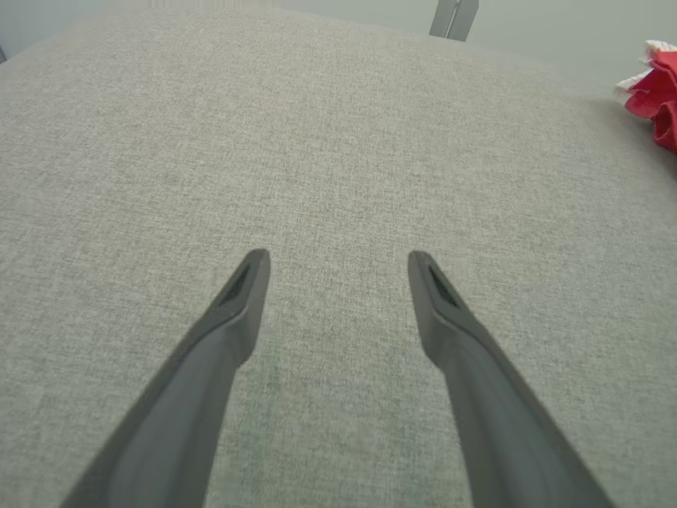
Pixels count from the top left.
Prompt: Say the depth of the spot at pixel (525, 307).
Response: 16.1 cm

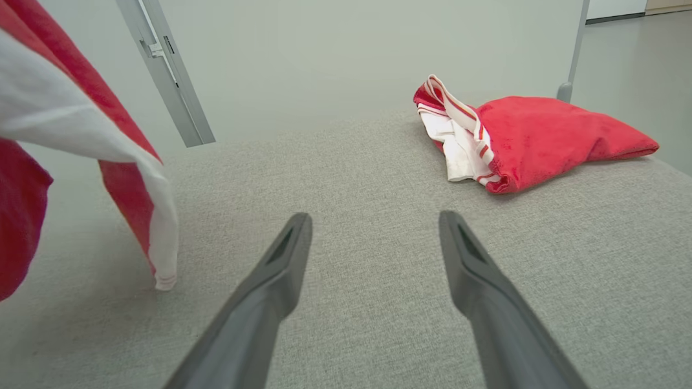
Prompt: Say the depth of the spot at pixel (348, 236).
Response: 26.0 cm

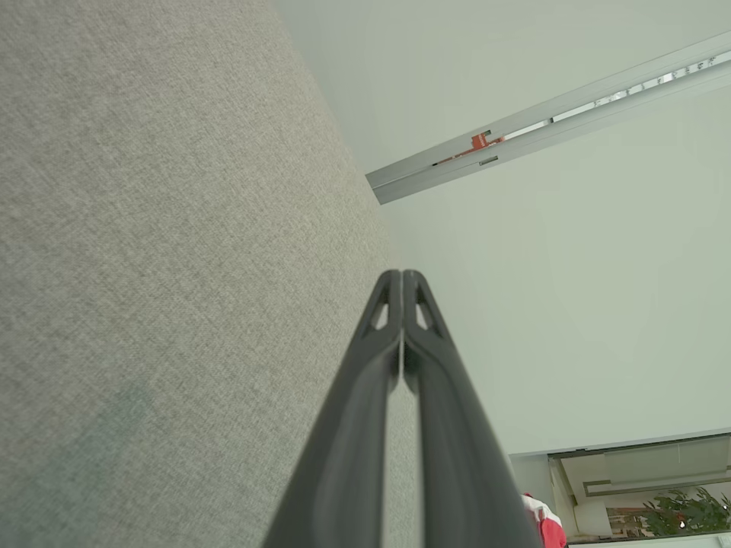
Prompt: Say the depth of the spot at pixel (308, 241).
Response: 26.7 cm

